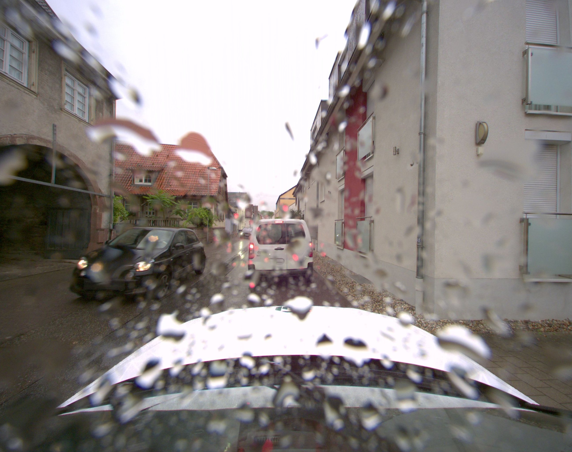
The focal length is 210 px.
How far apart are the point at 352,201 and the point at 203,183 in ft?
53.6

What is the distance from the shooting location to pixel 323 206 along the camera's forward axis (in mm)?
12260

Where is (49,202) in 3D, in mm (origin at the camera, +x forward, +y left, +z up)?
(8130, 9125, 844)

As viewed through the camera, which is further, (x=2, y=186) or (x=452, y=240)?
(x=2, y=186)

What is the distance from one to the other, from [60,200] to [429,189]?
473 inches

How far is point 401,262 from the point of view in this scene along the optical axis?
4591mm

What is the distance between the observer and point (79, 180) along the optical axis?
8.40m

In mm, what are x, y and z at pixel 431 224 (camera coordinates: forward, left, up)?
(3731, -2459, -1)

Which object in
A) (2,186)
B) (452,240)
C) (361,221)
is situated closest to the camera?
(452,240)

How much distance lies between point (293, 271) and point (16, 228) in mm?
10882

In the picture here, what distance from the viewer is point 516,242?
3.77 metres

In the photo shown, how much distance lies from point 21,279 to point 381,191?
9650mm

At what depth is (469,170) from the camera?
3.74m

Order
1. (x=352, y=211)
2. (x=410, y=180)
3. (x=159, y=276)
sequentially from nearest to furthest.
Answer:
(x=410, y=180)
(x=159, y=276)
(x=352, y=211)

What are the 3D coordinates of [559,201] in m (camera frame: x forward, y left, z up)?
(3.93, -4.95, 0.42)

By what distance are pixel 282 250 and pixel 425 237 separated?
10.4 feet

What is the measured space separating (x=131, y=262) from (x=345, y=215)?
6.85 metres

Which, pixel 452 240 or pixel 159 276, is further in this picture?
pixel 159 276

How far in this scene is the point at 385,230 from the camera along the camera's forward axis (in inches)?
208

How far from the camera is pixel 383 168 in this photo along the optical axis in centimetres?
546

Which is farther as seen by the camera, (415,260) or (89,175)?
(89,175)

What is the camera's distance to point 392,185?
4983 millimetres

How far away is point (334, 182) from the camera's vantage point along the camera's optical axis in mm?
10043
